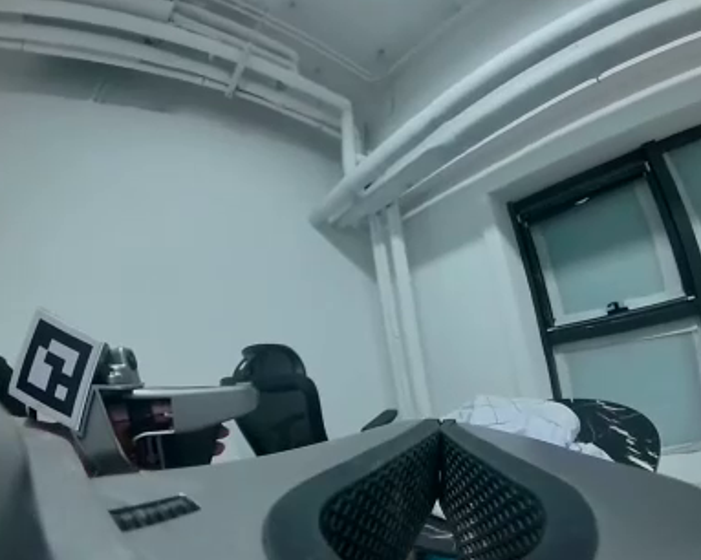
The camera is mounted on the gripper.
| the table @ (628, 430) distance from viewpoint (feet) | 1.2 |
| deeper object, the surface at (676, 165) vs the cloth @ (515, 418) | surface at (676, 165) |
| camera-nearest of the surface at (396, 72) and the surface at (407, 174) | surface at (407, 174) |
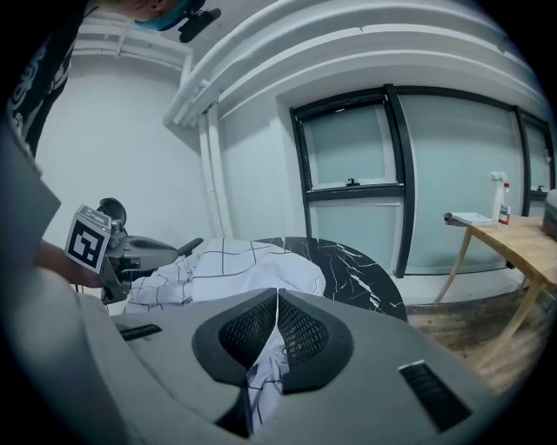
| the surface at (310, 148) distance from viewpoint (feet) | 3.7 |
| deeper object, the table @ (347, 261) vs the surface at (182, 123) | surface at (182, 123) |
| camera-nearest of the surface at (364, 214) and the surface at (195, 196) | surface at (364, 214) |
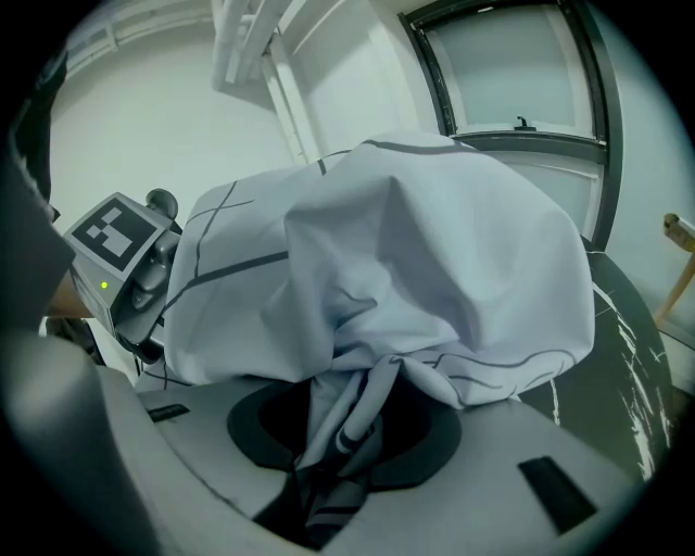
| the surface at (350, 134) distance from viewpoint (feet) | 2.6 |
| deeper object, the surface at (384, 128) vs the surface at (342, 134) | surface at (342, 134) |
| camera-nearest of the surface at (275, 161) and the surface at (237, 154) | surface at (237, 154) |
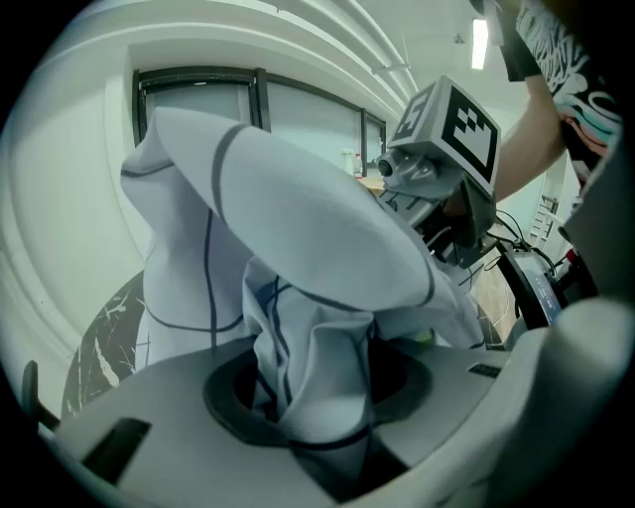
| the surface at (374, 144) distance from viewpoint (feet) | 7.3 |
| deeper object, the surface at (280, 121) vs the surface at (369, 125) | surface at (369, 125) |
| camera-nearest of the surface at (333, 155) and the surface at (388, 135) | surface at (333, 155) |
